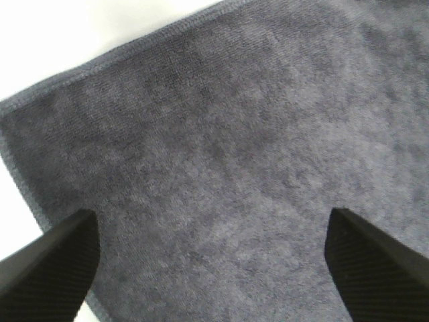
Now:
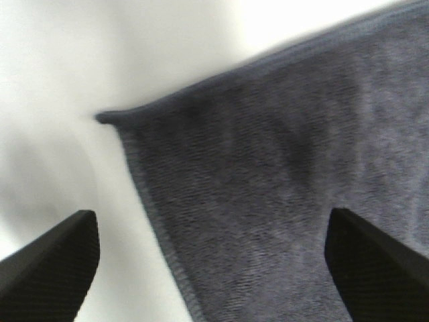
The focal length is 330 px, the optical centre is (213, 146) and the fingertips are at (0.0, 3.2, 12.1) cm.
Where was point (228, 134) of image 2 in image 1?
[77, 118]
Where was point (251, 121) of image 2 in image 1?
[97, 108]
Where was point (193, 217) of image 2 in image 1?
[58, 189]
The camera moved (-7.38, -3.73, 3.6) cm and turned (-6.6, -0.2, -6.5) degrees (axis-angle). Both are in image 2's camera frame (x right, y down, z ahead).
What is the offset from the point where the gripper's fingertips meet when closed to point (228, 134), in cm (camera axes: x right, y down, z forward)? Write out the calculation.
Match in image 1: (77, 118)
Lens distortion: small
Without the rotation = (77, 118) rotated by (6.6, 0.2, 6.5) degrees = (82, 64)
Parallax in x = 82 − 228 = -146 px
Pixels from centre = 82 − 213 = -131 px
Depth = (focal length × move right − pixels from centre × move ahead) ÷ parallax = (330 × (-7.38) − (-131) × 3.6) ÷ (-146) = (-2435.4 − (-471.6)) ÷ (-146) = -1963.8 ÷ (-146) = 13.5 cm
Right of the camera = (x − centre x) × depth ÷ focal length = (228 − 213) × 13.5 ÷ 330 = 0.6 cm
Down from the camera = (y − centre y) × depth ÷ focal length = (134 − 146) × 13.5 ÷ 330 = -0.5 cm
Offset = (right, down, depth) − fingertips = (0.6, -0.5, 13.5) − (0.0, 3.2, 12.1) = (0.6, -3.7, 1.4) cm
If I closed now, would that point be between the fingertips? no
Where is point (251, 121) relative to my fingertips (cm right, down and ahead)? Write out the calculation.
Match in image 1: (97, 108)
Lens distortion: small
Without the rotation = (97, 108) rotated by (6.6, 0.2, 6.5) degrees = (103, 56)
Parallax in x = 103 − 251 = -148 px
Pixels from centre = 103 − 213 = -110 px
Depth = (focal length × move right − pixels from centre × move ahead) ÷ parallax = (330 × (-7.38) − (-110) × 3.6) ÷ (-148) = (-2435.4 − (-396)) ÷ (-148) = -2039.4 ÷ (-148) = 13.8 cm
Right of the camera = (x − centre x) × depth ÷ focal length = (251 − 213) × 13.8 ÷ 330 = 1.6 cm
Down from the camera = (y − centre y) × depth ÷ focal length = (121 − 146) × 13.8 ÷ 330 = -1.0 cm
Offset = (right, down, depth) − fingertips = (1.6, -1.0, 13.8) − (0.0, 3.2, 12.1) = (1.6, -4.2, 1.7) cm
If I closed now, would that point be between the fingertips? no
